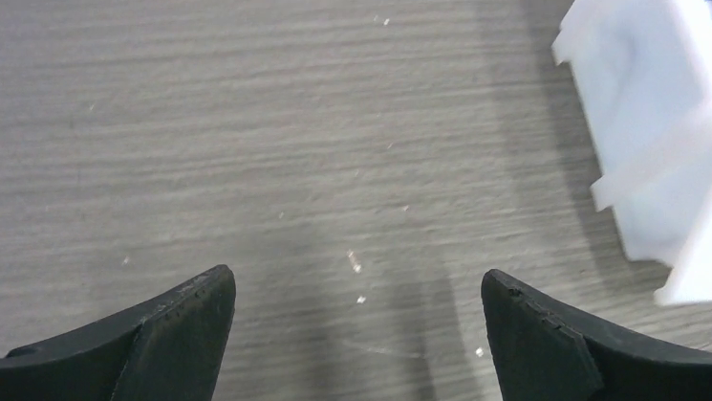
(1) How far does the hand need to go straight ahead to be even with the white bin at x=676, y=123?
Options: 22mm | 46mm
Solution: 46mm
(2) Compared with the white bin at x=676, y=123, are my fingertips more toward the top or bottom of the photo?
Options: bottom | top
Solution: bottom
